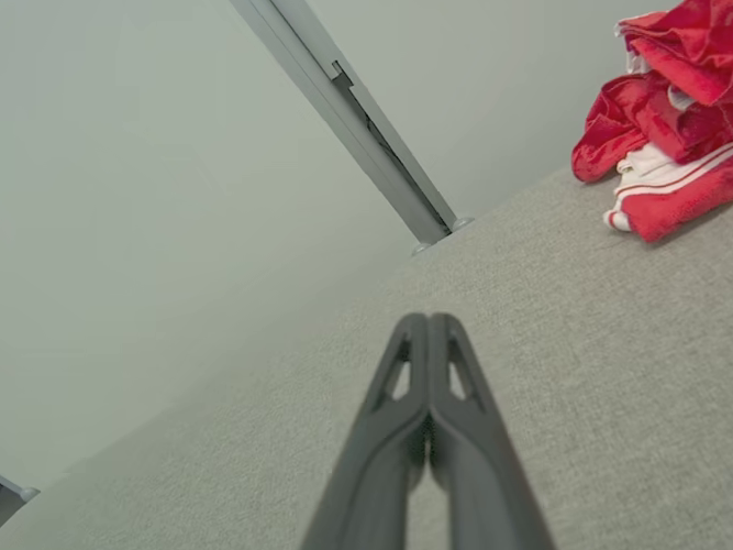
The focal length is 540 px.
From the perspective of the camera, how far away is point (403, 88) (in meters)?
0.67

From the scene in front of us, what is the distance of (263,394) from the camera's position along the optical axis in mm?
427

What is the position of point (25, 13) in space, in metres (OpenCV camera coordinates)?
(-0.386, -0.297, 0.668)

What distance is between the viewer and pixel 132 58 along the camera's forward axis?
68.0cm

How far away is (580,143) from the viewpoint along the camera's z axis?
0.35 metres

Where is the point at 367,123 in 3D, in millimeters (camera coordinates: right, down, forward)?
(3, -195, 708)

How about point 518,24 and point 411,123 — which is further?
point 411,123

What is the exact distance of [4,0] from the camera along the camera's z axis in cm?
66.3

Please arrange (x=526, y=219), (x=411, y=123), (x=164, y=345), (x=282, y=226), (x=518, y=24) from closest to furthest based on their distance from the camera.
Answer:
(x=526, y=219), (x=518, y=24), (x=411, y=123), (x=282, y=226), (x=164, y=345)

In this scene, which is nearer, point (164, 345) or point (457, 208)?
point (457, 208)

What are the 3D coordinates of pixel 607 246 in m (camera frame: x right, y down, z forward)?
(0.133, -0.016, 0.285)

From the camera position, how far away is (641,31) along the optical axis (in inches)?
11.58

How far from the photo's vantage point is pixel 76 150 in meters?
0.75

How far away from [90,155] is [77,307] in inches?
10.27

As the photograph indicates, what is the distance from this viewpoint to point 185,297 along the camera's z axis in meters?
0.86

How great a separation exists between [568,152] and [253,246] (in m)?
0.45

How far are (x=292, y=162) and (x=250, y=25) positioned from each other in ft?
0.53

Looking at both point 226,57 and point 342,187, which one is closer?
point 226,57

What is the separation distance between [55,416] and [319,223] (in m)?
0.65

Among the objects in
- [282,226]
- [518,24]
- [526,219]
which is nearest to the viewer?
[526,219]

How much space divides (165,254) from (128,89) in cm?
22.8

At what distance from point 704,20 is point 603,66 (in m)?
0.41

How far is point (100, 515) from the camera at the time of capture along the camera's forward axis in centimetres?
45.4
